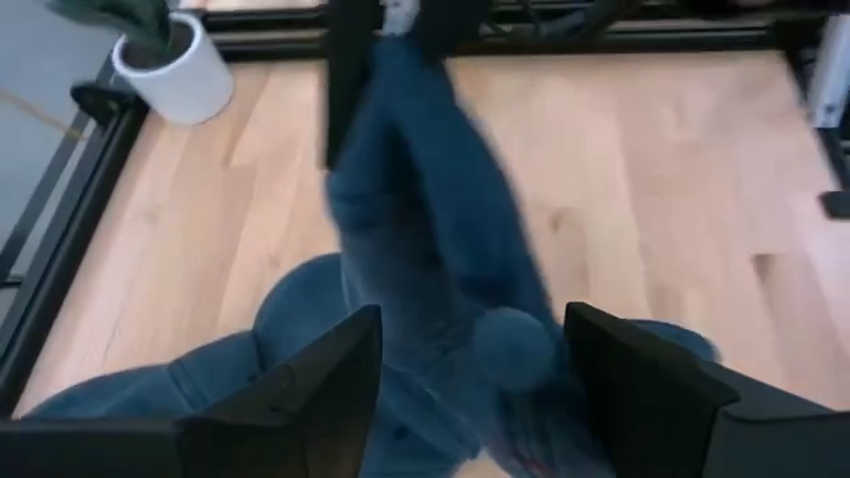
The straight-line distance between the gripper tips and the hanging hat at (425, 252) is two centimetres.
